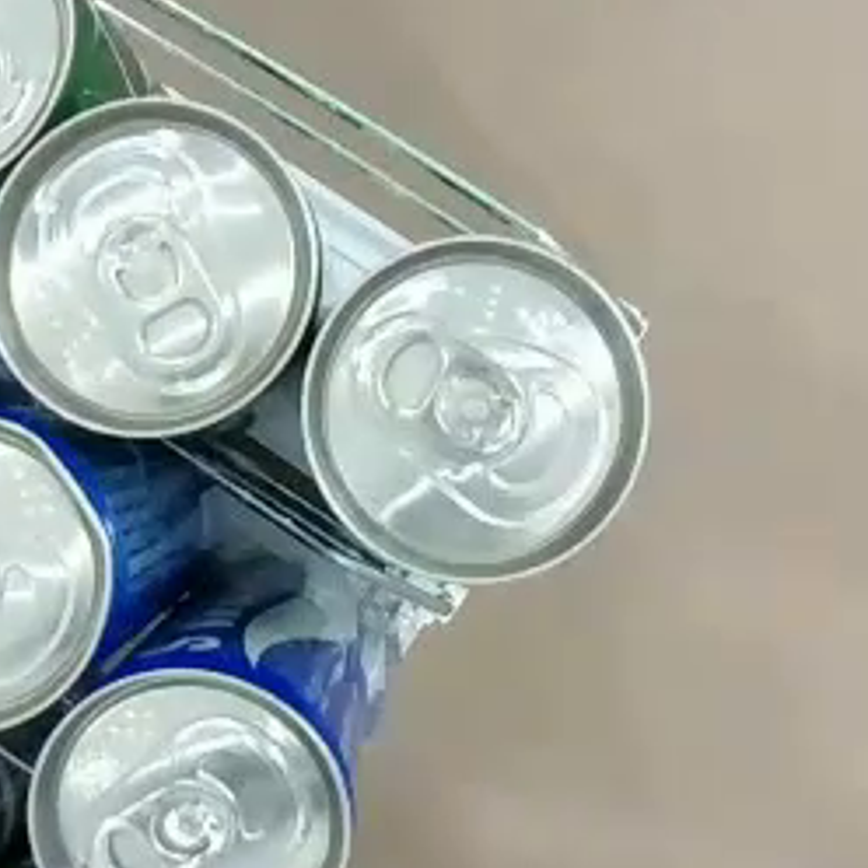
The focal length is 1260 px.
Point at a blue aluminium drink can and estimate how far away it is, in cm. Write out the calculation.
Position in the image: (190, 785)
Edge pixels: (58, 730), (351, 797)
Span in pixels = √((351 - 58)² + (797 - 730)²) = 301 px
Real span ≈ 4.7 cm
Distance from the camera = focal length · real span / span in pixels = 1260 · 4.7 / 301 = 19.7 cm
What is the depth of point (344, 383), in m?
0.184
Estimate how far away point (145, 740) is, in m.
0.194
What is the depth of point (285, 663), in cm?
21.5
